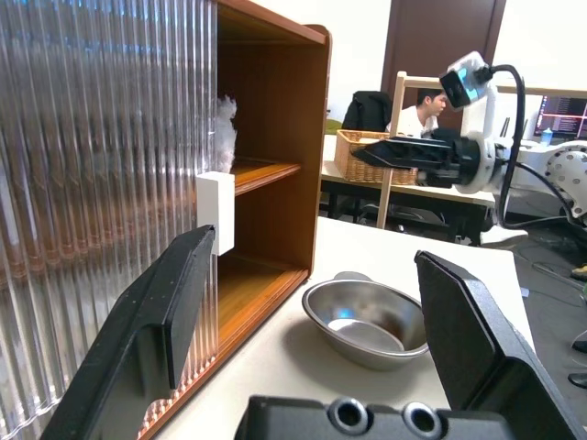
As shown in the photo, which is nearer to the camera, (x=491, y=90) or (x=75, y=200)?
(x=75, y=200)

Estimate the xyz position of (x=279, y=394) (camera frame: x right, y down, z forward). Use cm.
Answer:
(-1.2, 15.1, 31.1)

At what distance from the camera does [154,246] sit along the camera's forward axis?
0.735 feet

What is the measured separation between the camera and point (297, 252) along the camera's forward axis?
50.0 cm

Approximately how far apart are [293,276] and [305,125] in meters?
0.194

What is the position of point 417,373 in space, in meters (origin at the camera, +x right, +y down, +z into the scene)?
(0.120, 0.148, 0.346)

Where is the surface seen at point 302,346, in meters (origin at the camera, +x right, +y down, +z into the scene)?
(0.010, 0.132, 0.376)

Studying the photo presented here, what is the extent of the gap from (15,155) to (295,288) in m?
0.379

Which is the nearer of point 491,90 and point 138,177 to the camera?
point 138,177

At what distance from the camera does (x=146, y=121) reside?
0.202 m

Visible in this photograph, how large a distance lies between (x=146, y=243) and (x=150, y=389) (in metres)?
0.158

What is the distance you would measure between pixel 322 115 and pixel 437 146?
0.137 meters

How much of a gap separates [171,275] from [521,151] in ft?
1.242

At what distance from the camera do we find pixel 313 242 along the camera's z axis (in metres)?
0.488

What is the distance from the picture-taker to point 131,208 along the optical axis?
0.668 ft

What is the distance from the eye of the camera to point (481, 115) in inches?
13.72

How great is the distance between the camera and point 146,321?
0.221 feet

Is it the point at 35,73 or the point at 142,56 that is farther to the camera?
the point at 142,56

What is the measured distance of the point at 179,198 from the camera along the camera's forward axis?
238 mm

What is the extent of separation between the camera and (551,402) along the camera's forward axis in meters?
0.061

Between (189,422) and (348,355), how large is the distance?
15.6cm

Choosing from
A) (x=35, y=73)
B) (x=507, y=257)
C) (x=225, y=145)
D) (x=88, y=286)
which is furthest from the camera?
(x=507, y=257)

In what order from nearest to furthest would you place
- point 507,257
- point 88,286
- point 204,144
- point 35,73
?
point 35,73 → point 88,286 → point 204,144 → point 507,257
